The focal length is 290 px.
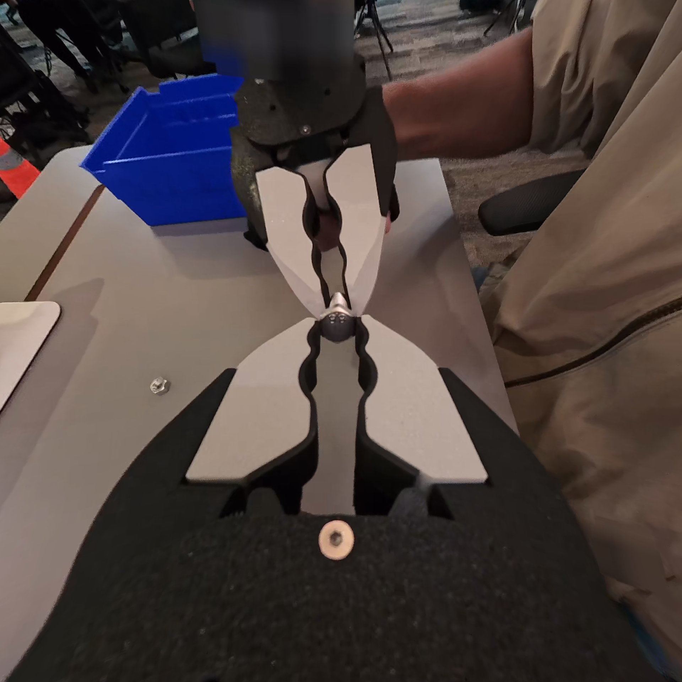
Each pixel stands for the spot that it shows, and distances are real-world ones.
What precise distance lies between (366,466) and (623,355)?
259 mm

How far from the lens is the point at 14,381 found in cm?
33.1

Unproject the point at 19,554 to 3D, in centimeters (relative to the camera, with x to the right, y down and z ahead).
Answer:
(-27.7, 18.4, 24.7)

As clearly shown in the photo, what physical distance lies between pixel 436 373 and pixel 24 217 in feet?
2.482

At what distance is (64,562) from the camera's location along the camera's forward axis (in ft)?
0.784

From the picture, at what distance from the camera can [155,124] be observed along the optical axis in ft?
1.546

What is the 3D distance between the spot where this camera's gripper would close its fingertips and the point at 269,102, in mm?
128

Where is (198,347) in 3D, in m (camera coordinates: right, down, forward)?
(-0.163, 0.008, 0.327)

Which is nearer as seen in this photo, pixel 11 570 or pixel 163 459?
pixel 163 459

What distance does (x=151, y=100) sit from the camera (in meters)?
0.458

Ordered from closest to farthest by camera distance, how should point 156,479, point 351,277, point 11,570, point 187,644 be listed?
point 187,644 → point 156,479 → point 351,277 → point 11,570

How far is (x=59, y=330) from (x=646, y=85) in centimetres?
62.6

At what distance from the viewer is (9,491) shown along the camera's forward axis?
0.274 metres

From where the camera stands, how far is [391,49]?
92.26 inches

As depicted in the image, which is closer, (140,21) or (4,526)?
(4,526)

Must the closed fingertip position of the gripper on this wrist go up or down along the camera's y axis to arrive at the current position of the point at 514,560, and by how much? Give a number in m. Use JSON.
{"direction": "down", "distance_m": 0.045}

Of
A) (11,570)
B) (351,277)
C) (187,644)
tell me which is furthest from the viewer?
(11,570)

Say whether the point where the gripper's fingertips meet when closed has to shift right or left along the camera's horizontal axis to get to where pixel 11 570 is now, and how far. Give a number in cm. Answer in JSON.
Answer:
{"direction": "left", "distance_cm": 27.7}

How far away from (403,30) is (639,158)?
3576 millimetres

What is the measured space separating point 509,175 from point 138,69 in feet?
12.256

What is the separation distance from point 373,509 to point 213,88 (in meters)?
0.619

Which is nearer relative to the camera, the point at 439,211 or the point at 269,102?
the point at 269,102

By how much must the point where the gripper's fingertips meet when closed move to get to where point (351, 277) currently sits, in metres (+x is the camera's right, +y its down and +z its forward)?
(0.007, -0.024, 0.006)

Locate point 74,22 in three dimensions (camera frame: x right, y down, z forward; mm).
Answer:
(-2164, -2582, 2323)

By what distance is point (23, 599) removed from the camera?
0.756ft

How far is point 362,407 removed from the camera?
8.0 centimetres

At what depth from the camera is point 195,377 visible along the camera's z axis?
0.309 m
